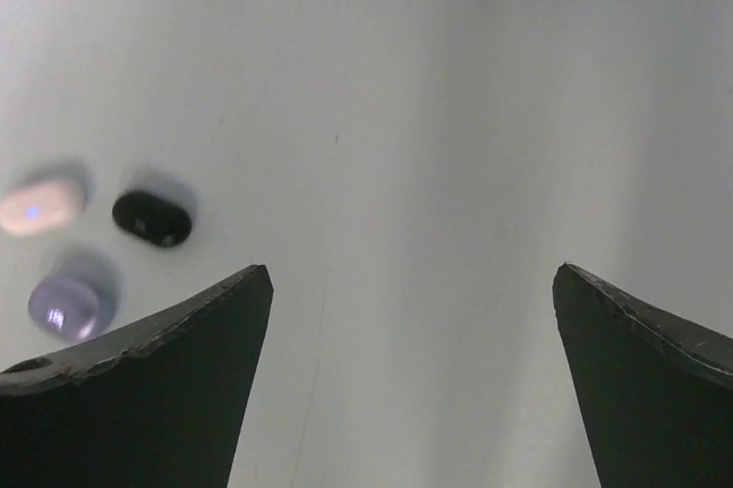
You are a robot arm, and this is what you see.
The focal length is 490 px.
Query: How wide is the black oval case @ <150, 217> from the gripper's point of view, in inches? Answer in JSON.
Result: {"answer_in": 1.4}
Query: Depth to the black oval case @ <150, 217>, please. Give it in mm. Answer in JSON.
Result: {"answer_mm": 396}
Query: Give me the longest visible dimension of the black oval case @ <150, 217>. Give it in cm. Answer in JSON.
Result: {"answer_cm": 6.5}
